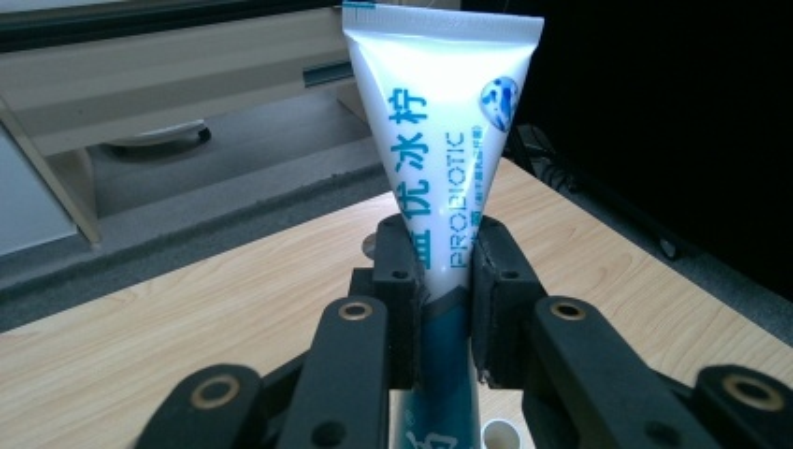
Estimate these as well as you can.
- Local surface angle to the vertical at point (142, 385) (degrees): 90
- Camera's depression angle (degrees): 40
